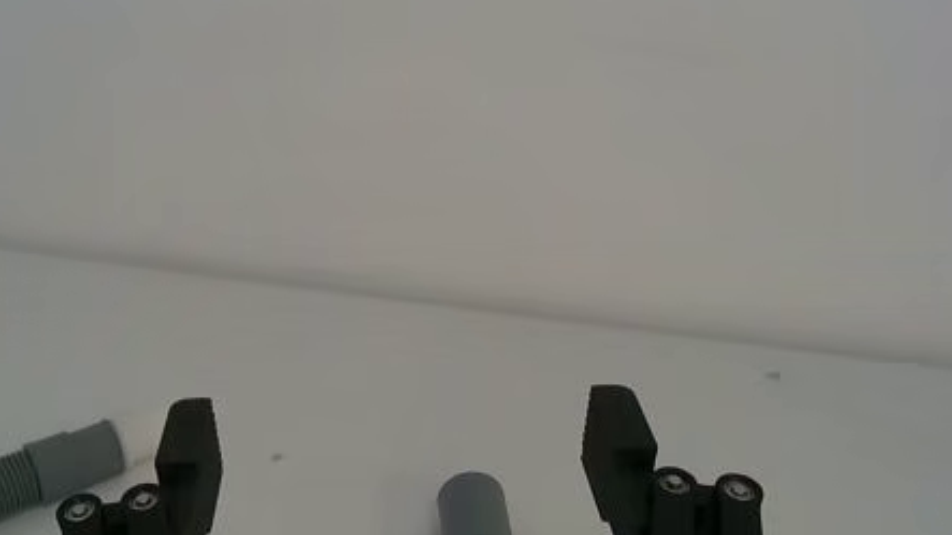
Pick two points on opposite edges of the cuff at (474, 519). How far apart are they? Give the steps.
True size ≈ 2.5 cm
Opposite edges: (442, 524), (508, 515)
Apparent size = √((508 - 442)² + (524 - 515)²) = 67 px
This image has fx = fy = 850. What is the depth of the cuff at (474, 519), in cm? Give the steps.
Distance from the camera = focal length · true size / apparent size = 850 · 2.5 / 67 = 31.7 cm
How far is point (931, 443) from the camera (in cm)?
40.2
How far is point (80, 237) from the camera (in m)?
0.51
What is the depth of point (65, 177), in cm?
48.5
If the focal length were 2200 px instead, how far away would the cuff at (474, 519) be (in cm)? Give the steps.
Distance from the camera = focal length · true size / apparent size = 2200 · 2.5 / 67 = 82.1 cm
